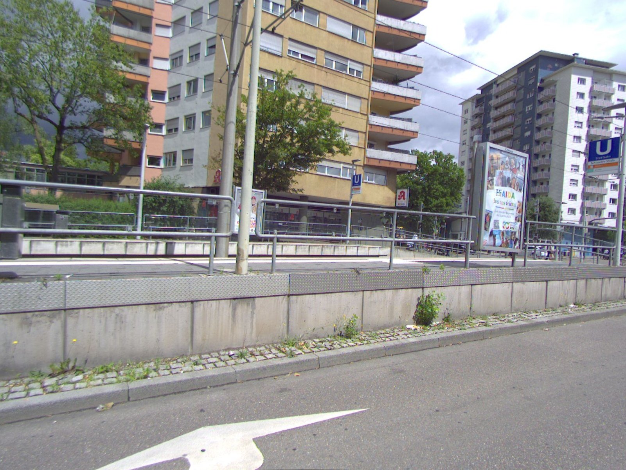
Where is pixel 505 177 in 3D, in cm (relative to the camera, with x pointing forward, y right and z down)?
(731, 362, -104)

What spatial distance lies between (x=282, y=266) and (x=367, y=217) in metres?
30.2

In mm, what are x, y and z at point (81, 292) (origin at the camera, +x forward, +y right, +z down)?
(3702, -2238, 537)

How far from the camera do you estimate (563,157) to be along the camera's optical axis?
7696 cm

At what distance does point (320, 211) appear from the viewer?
3599cm

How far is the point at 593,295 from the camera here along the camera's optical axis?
919cm

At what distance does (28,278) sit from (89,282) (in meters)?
0.48

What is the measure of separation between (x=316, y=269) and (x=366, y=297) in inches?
34.1

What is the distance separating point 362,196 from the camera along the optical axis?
109 ft

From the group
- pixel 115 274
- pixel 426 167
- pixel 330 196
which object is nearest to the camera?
pixel 115 274

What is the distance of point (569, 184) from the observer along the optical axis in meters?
77.4

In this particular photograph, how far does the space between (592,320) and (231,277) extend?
22.8 feet

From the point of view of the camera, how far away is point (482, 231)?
710 cm

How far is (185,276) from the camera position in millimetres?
4201

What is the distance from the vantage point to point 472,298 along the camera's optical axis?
6830 mm

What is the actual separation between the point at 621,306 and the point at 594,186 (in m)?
85.3

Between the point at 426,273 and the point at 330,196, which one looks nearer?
the point at 426,273

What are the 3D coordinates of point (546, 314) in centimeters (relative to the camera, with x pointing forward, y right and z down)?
(714, 431, 140)

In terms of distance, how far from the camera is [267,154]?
23.2 metres

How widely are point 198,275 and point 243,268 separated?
0.82 metres

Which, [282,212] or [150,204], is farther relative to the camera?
[282,212]

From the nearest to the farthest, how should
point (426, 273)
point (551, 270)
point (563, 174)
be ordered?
point (426, 273) < point (551, 270) < point (563, 174)

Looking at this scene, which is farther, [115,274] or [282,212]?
[282,212]
